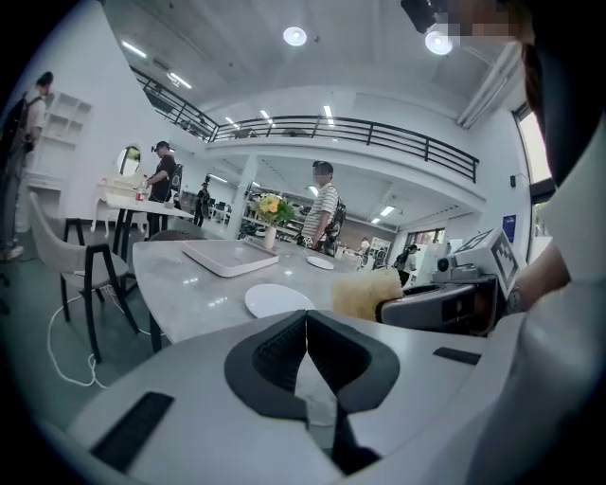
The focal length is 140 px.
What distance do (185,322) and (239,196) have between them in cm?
383.7

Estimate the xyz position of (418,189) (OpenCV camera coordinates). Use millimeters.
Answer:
(2398, -1072, 2434)

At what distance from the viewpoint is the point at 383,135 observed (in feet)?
7.944

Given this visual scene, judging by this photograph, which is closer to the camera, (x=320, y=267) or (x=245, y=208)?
(x=320, y=267)

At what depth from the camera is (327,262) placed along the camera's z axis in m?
0.836

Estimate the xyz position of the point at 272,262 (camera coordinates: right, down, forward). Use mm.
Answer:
(-122, 85, 543)

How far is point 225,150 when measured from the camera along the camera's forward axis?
363.2 centimetres

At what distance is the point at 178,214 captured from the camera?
1.010 metres

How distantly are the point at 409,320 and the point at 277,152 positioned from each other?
148.83 inches

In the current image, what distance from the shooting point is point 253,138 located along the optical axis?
3.258 meters

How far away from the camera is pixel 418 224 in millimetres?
4201

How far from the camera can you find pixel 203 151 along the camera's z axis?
12.664ft

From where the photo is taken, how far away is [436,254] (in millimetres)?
2642

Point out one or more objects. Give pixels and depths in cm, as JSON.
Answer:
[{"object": "white plate", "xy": [278, 299], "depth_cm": 30.1}]

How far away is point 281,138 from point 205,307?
380.0cm

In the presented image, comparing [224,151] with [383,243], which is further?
[383,243]

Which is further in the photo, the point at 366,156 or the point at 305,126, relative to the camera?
the point at 305,126

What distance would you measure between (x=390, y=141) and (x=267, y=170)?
348.2 centimetres
